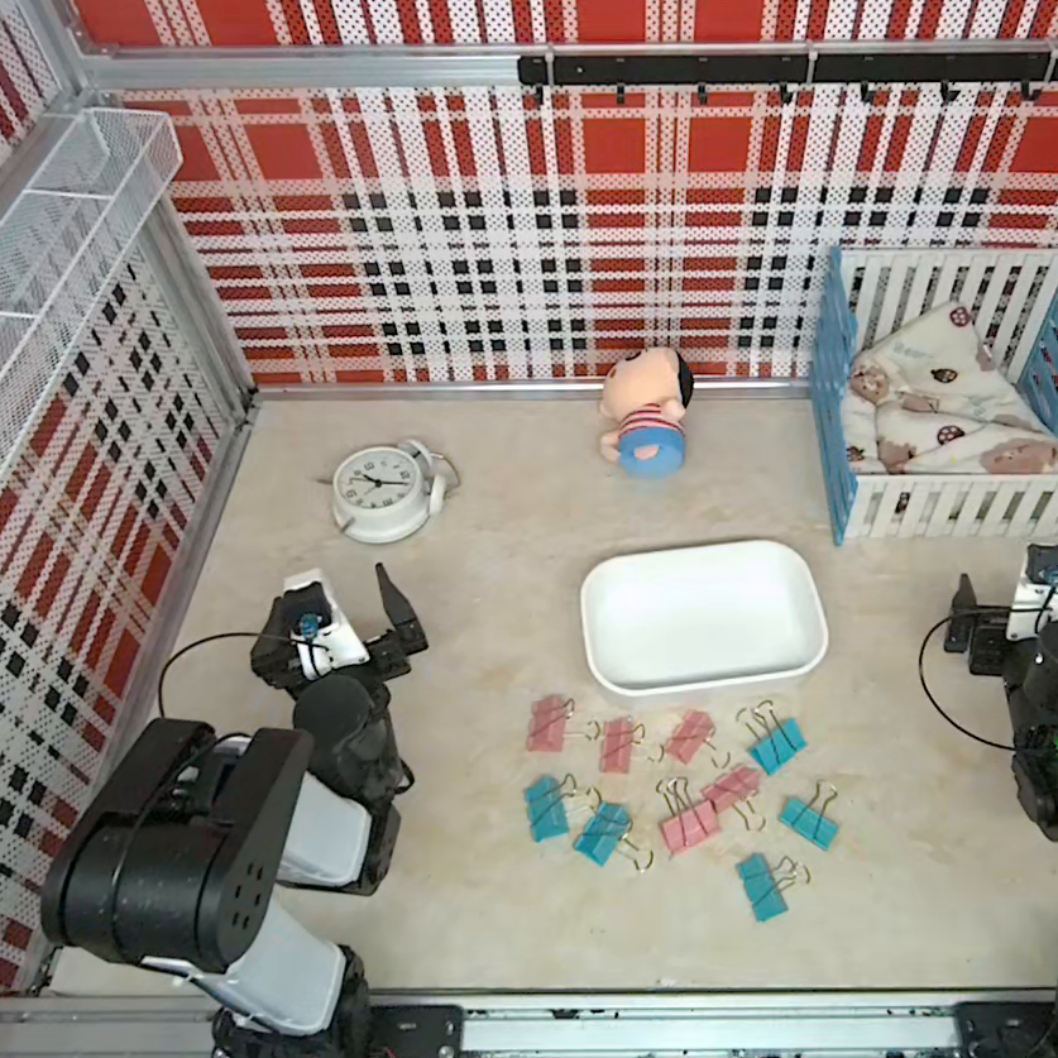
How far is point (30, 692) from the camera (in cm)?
86.3
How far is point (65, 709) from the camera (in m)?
0.911
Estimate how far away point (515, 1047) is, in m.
0.763
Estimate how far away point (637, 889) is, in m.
0.844
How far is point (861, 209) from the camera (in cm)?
108.5
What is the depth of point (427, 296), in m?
1.190
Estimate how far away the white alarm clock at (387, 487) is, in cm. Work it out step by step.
Endpoints: (350, 450), (424, 524)
Real size ~ 12.6 cm
Size in the image = sqrt((424 - 350)**2 + (524 - 450)**2) = 105 px
Focal length ~ 930 px
Depth = focal length * real size / size in the image = 930 * 12.6 / 105 = 111.6 cm
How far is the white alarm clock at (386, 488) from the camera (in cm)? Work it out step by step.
Endpoints: (342, 532), (429, 445)
Real size ~ 14.4 cm
Size in the image = sqrt((429 - 342)**2 + (532 - 445)**2) = 123 px
Depth = focal length * real size / size in the image = 930 * 14.4 / 123 = 108.9 cm
